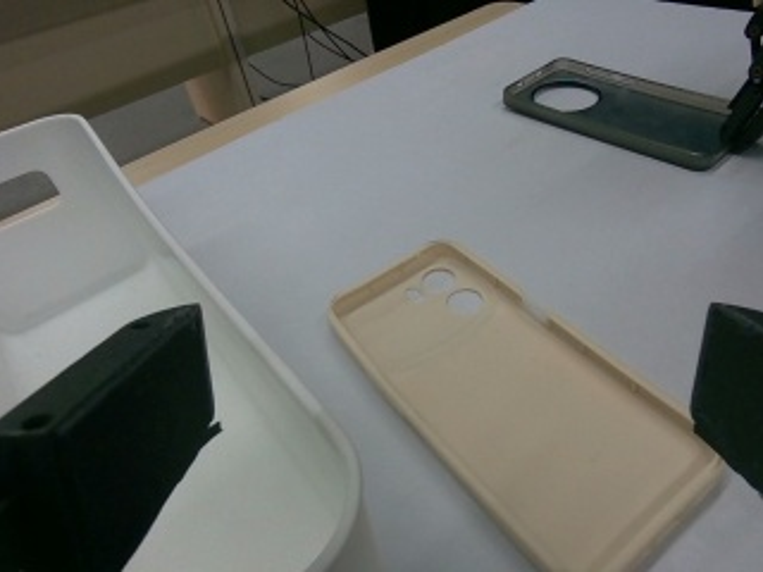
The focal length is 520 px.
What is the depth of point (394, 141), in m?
0.393
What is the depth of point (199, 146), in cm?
48.1
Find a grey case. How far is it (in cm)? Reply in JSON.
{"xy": [621, 108], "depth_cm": 37.4}
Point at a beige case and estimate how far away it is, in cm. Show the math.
Pixel: (525, 403)
Edges: (400, 262), (662, 543)
Size in the image = sqrt((662 - 400)^2 + (543 - 262)^2) = 384 px
True size: about 16.7 cm
Depth = focal length * true size / size in the image = 520 * 16.7 / 384 = 22.6 cm
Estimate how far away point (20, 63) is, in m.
1.294
